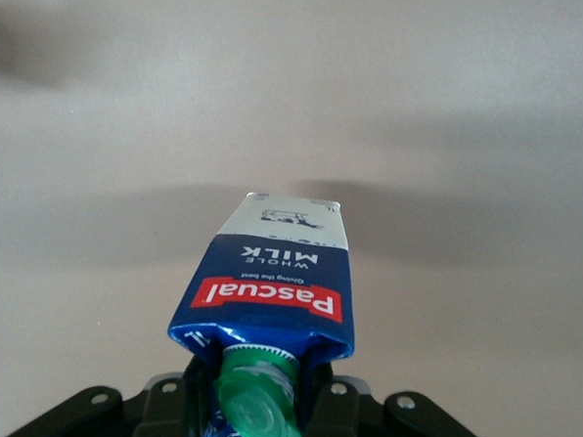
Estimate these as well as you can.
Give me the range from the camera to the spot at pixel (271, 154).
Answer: 0.421 metres
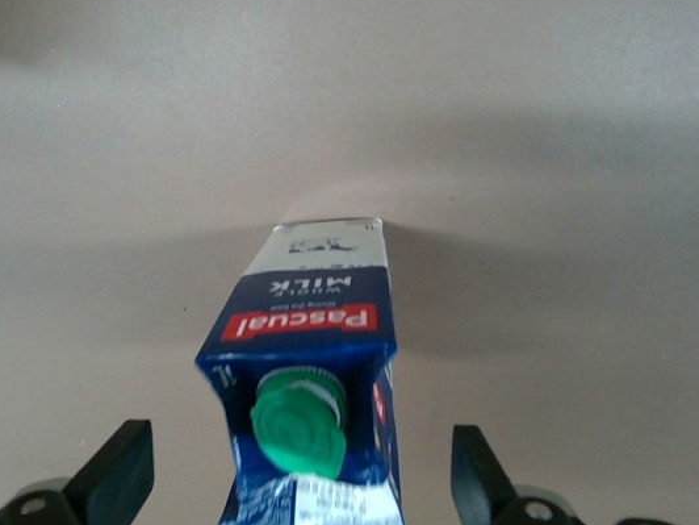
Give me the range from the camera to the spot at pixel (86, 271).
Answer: 0.362 metres
